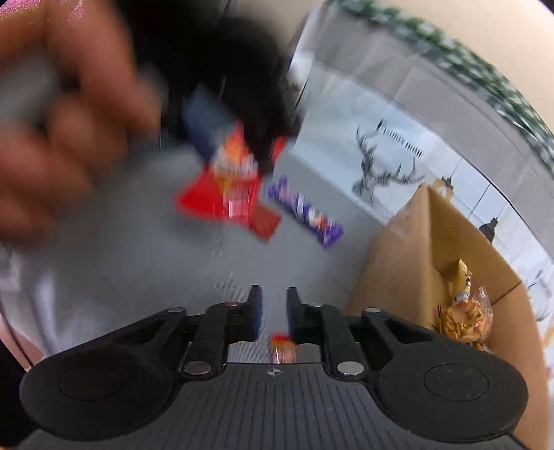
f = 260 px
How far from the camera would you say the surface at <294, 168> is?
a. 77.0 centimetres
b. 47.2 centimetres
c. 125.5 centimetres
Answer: b.
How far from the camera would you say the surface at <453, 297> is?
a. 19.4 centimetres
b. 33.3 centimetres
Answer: b.
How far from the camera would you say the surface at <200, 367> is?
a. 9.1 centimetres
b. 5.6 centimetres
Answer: b.
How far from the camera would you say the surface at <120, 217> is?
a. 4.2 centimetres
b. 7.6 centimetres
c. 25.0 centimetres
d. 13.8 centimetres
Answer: c.
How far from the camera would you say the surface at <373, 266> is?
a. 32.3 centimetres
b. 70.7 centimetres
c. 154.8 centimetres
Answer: a.
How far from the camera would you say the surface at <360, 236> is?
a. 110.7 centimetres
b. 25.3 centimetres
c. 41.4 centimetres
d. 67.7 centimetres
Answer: c.
